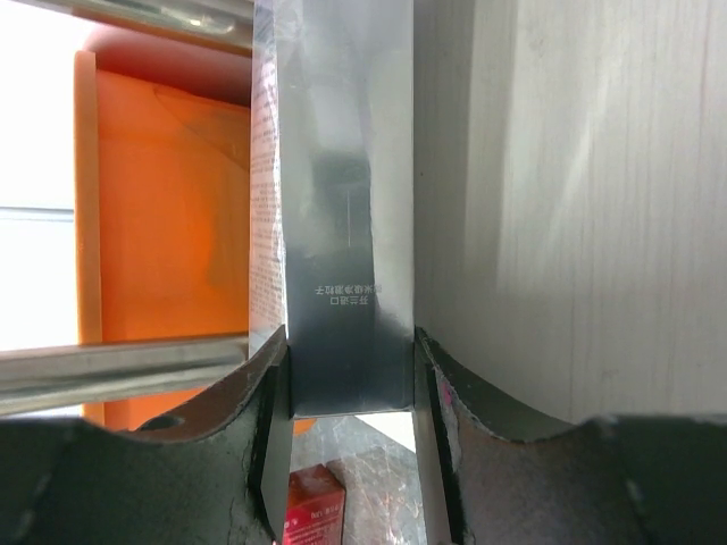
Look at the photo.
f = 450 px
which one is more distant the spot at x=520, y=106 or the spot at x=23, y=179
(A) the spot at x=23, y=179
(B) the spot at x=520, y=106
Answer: (A) the spot at x=23, y=179
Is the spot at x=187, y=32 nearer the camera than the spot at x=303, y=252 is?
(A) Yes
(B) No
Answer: (B) No
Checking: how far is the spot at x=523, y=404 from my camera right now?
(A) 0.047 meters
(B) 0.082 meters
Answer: (B) 0.082 meters
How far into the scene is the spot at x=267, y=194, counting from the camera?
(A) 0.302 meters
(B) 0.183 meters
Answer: (B) 0.183 meters
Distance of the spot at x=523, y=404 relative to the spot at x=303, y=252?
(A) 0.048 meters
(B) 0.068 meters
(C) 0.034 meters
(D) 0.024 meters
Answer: (B) 0.068 meters
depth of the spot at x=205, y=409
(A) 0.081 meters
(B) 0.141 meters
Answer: (A) 0.081 meters
